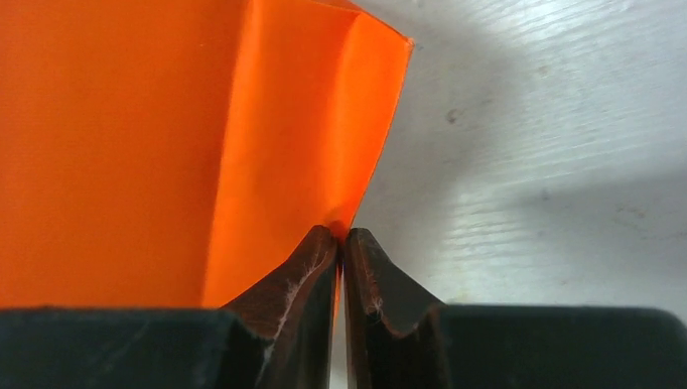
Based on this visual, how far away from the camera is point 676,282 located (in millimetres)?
144

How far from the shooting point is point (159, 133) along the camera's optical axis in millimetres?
154

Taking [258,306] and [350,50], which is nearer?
[258,306]

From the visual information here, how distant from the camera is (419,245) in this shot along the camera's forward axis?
197mm

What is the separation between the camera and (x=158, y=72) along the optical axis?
15.0cm

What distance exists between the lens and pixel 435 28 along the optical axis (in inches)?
6.53

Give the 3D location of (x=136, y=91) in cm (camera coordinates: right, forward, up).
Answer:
(-7.1, 14.9, 3.5)

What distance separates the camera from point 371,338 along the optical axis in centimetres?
7.1

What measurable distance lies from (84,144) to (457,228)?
14.4 cm

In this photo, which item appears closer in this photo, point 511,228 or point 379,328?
point 379,328

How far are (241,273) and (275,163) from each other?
43 millimetres

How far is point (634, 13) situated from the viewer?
0.130 metres

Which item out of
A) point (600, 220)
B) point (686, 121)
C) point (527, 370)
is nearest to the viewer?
point (527, 370)

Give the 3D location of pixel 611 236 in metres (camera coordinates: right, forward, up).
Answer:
(0.094, 0.151, -0.015)

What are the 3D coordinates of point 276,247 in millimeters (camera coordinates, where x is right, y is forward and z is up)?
(-24, 161, -19)

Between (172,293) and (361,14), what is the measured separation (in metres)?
0.121

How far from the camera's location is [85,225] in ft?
0.497

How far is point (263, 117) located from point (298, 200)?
32 mm

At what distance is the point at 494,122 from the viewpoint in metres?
0.163

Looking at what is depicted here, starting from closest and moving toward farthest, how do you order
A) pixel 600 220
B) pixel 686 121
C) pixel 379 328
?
1. pixel 379 328
2. pixel 686 121
3. pixel 600 220

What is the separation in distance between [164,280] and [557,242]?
14.7 centimetres

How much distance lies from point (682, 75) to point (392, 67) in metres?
0.087

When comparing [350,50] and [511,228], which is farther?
[511,228]
